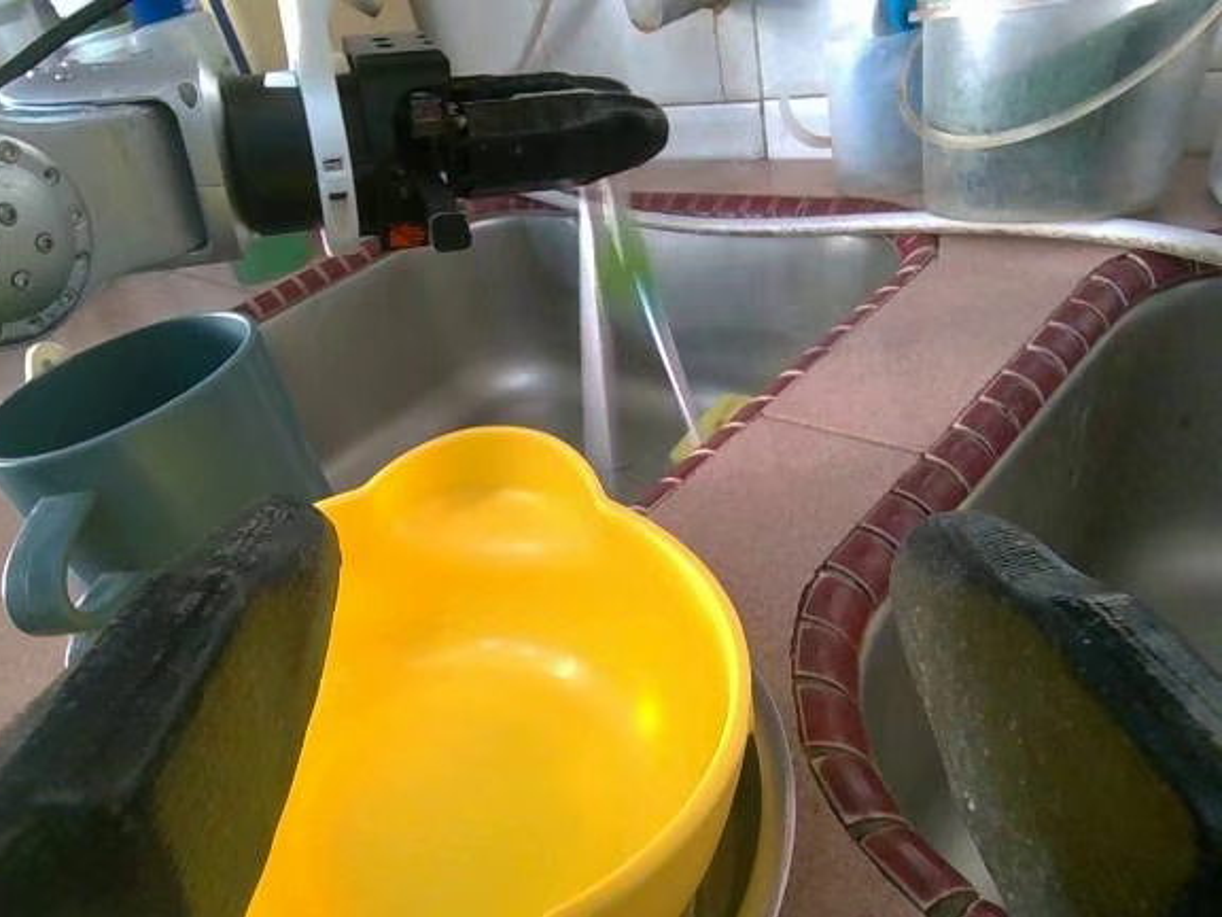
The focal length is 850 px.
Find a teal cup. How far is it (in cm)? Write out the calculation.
Position in the image: (145, 444)
Endpoints: (23, 524), (285, 393)
Apparent span = sqrt((285 - 23)**2 + (524 - 393)**2) = 293 px
Actual span ~ 7.4 cm
Depth = focal length * actual span / apparent span = 850 * 7.4 / 293 = 21.5 cm
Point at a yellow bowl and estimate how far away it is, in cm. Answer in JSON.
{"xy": [503, 822], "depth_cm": 16.9}
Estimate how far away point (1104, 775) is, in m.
0.07
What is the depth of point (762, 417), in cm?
32.2
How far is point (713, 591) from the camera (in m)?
0.15
